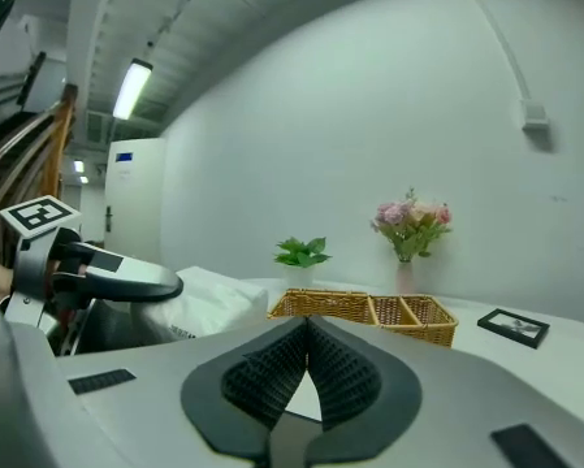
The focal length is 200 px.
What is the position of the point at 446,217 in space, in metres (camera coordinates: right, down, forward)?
(0.399, -0.035, 0.422)

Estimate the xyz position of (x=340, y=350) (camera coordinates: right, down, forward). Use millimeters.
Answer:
(21, 54, 83)

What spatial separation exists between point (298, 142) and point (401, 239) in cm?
69.0

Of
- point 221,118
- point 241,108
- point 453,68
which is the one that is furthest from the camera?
point 221,118

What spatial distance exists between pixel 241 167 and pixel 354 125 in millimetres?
779

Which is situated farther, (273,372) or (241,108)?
(241,108)

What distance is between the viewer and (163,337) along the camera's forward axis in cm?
13.1

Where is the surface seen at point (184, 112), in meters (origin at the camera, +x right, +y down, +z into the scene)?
(-1.370, -1.473, 2.022)

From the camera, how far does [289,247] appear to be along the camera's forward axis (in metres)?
0.700

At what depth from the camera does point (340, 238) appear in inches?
31.86

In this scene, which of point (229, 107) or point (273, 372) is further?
point (229, 107)

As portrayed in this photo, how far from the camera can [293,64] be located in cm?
93.9

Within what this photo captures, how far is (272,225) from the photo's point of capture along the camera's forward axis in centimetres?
105.8

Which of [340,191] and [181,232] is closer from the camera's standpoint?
[340,191]

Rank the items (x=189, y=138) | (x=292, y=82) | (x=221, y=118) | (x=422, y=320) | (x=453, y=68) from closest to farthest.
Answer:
(x=422, y=320)
(x=453, y=68)
(x=292, y=82)
(x=221, y=118)
(x=189, y=138)

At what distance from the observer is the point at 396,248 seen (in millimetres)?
561

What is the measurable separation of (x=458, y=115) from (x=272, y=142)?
0.909m

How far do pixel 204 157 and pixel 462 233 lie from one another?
1819 millimetres

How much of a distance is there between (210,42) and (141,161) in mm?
1901

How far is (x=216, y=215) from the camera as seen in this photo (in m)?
1.433

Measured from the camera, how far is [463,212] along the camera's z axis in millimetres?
514

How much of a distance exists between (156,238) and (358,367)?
10.098ft

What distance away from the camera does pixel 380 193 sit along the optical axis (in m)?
0.691
